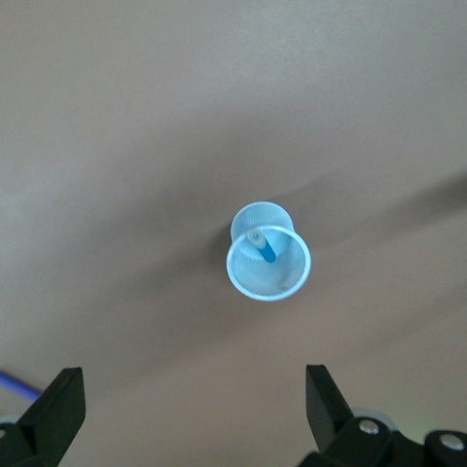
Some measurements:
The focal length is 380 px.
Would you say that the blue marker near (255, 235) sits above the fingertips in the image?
yes
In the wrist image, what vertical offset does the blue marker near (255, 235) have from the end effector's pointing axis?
3.3 cm up
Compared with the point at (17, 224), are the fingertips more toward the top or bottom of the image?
bottom
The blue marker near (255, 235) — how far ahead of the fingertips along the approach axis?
22.7 cm
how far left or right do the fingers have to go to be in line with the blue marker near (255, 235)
4.9 cm to the right
